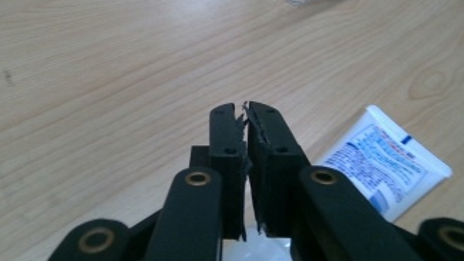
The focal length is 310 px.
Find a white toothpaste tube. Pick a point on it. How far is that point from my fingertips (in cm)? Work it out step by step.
Where the fingertips would meet: at (235, 131), depth ~ 11.4 cm
White toothpaste tube: at (392, 169), depth ~ 17.7 cm
Ahead = object depth - fingertip depth = 17.7 - 11.4 = 6.3 cm
Right of the fingertips ~ 9.6 cm
Down from the fingertips ~ 2.6 cm
Total distance = sqrt(ahead**2 + right**2 + down**2) = sqrt(6.3**2 + 9.6**2 + 2.6**2) = 11.8 cm
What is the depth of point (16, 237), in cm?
15.7
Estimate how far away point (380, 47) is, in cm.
25.8
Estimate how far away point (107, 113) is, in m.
0.203
